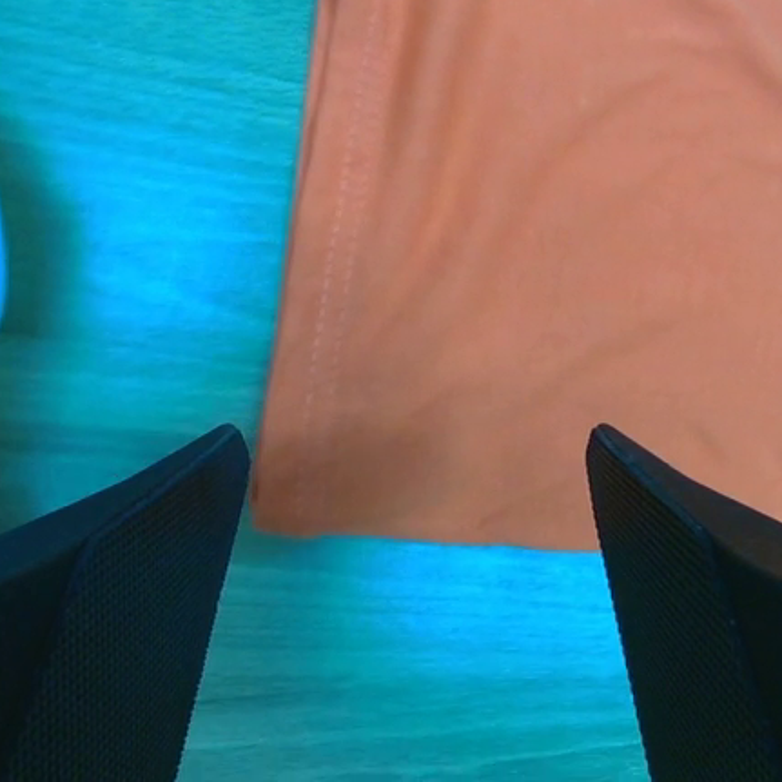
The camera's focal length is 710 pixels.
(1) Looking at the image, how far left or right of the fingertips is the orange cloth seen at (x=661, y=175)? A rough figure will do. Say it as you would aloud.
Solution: Eight centimetres to the right.
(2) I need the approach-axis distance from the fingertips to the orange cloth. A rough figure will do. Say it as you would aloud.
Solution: Eleven centimetres.
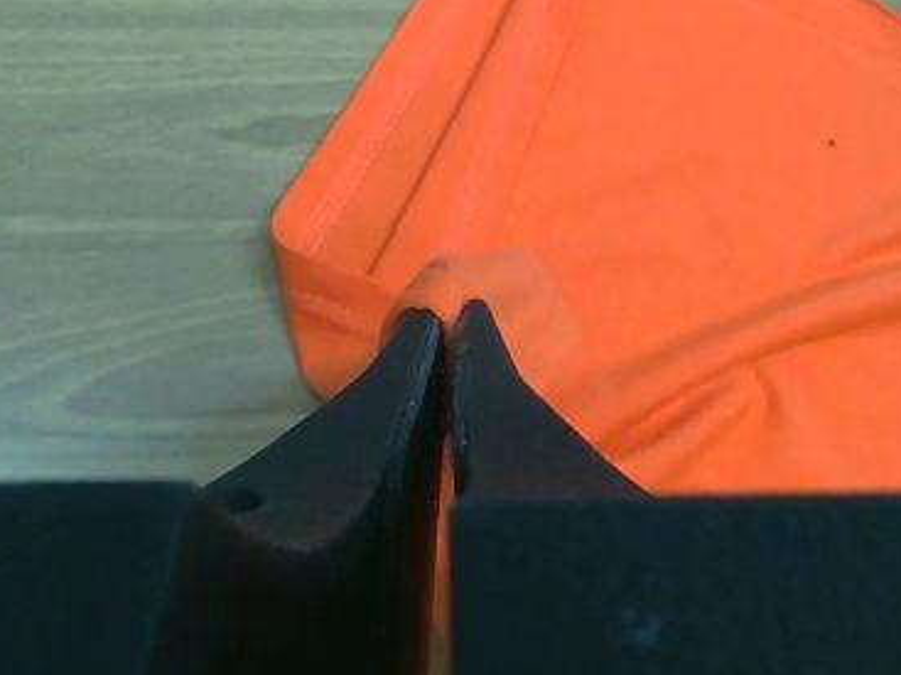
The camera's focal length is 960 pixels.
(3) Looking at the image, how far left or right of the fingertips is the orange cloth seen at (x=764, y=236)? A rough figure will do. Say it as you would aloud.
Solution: Eleven centimetres to the right.
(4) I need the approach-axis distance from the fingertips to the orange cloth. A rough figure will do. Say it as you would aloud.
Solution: Fourteen centimetres.
